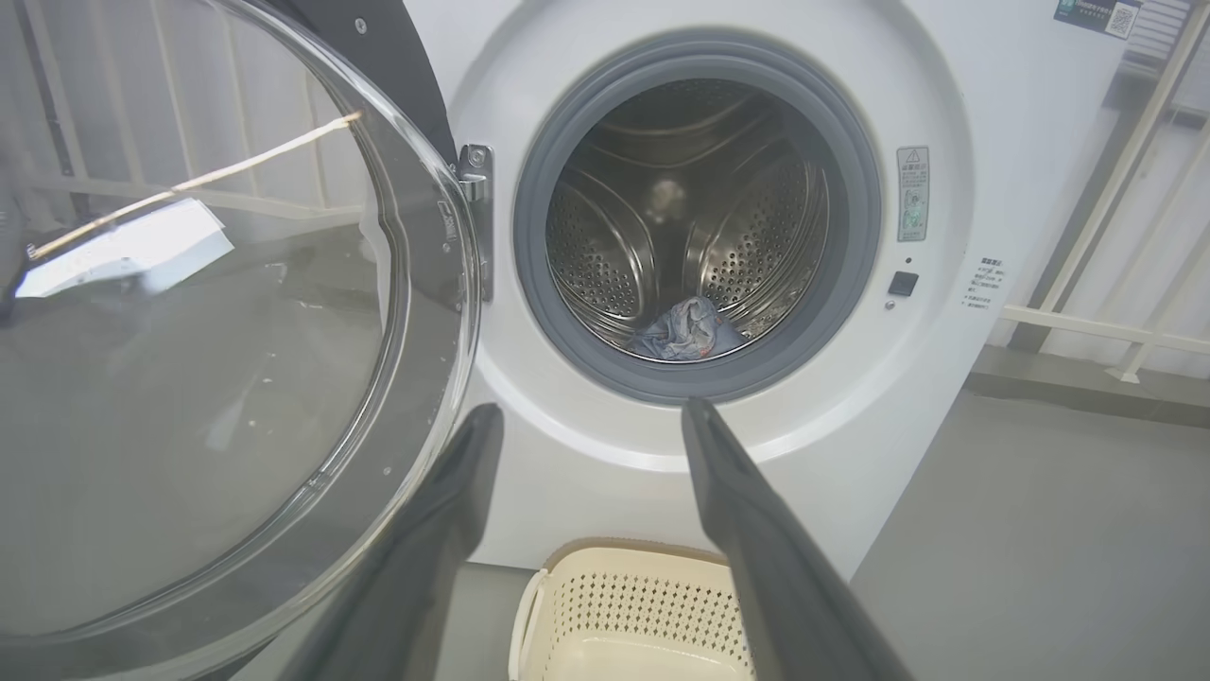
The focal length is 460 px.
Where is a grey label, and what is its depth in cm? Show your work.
Pixel: (913, 194)
Opposite edges: (912, 147), (912, 241)
Size in the image = 241 − 147 = 94 px
Actual size ≈ 7.9 cm
Distance = focal length × actual size ÷ size in the image = 460 × 7.9 ÷ 94 = 38.7 cm
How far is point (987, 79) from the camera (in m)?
0.325
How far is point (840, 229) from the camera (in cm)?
40.0
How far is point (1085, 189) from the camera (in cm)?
110.1
